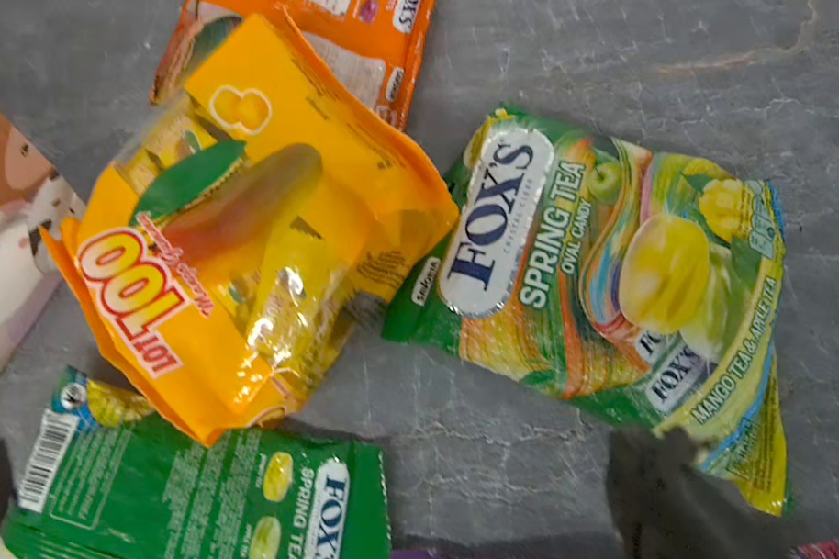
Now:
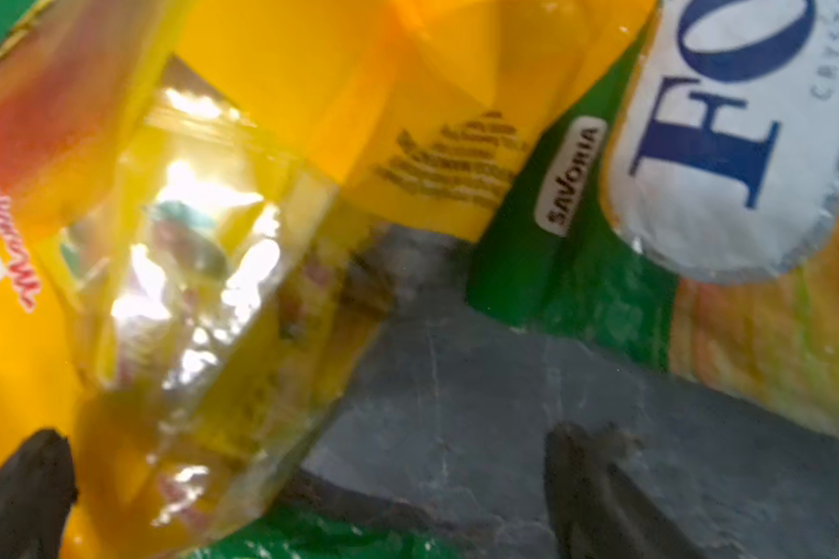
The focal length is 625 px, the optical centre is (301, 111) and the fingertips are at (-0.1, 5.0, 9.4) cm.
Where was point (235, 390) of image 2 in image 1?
[301, 353]
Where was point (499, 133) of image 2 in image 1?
[399, 259]
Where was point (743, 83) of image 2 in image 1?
[484, 246]
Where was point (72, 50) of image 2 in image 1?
[233, 209]
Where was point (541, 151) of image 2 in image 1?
[414, 270]
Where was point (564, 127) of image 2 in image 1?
[424, 260]
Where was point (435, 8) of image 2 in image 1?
[383, 211]
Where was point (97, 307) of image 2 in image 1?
[247, 316]
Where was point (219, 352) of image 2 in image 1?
[297, 337]
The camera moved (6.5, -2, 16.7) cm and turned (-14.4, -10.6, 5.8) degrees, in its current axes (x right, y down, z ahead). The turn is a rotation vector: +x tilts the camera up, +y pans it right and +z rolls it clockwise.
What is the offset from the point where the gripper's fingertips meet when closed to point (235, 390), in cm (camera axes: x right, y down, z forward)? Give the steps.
Match in image 1: (301, 353)
Lens distortion: small, but non-square pixels can throw off triangulation
Depth by eye ~ 9.5 cm
Right of the camera ~ -1.0 cm
Down from the camera ~ 4.0 cm
Offset = (right, down, depth) - fingertips = (-1.0, 4.0, 9.5) - (-0.1, 5.0, 9.4) = (-0.9, -1.0, 0.1) cm
If I closed now, would that point be between the fingertips? maybe
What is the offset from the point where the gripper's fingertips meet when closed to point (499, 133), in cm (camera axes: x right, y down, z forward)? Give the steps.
Match in image 1: (399, 259)
Lens distortion: small, but non-square pixels can throw off triangulation
Depth by eye ~ 11.2 cm
Right of the camera = (x - centre x) * depth / focal length = (499 - 301) * 11.2 / 625 = 3.5 cm
Down from the camera = (y - centre y) * depth / focal length = (133 - 111) * 11.2 / 625 = 0.4 cm
Offset = (right, down, depth) - fingertips = (3.5, 0.4, 11.2) - (-0.1, 5.0, 9.4) = (3.6, -4.6, 1.8) cm
If I closed now, would that point be between the fingertips? no
